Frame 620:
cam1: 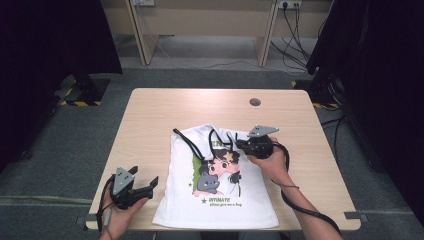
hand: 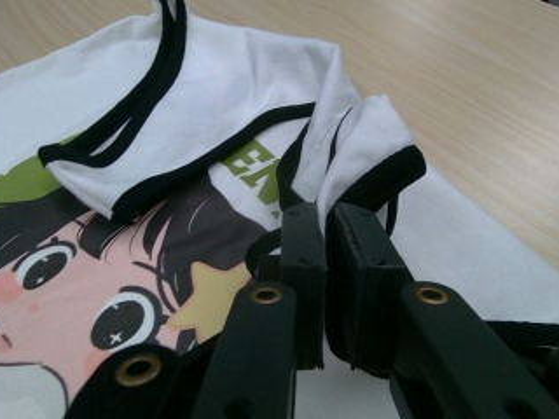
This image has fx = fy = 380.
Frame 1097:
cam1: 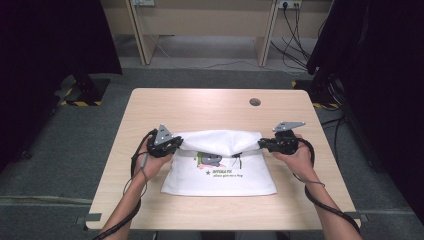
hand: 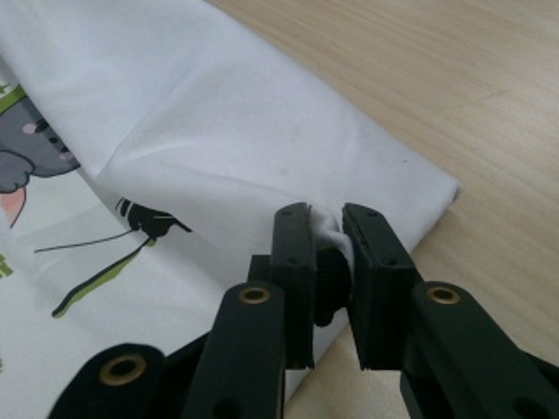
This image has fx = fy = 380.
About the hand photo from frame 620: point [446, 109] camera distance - 9 in
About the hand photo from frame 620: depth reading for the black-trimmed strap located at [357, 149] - 4 in
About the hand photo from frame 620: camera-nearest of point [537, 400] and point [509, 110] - Point [537, 400]
